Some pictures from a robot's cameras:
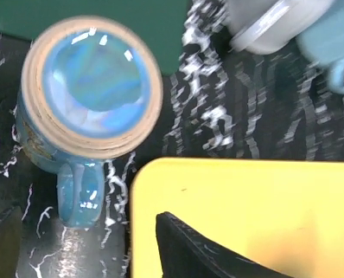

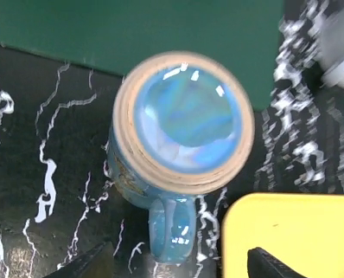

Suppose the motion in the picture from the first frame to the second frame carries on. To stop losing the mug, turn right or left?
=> right
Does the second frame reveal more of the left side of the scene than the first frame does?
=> yes
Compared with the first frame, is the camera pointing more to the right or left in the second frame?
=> left
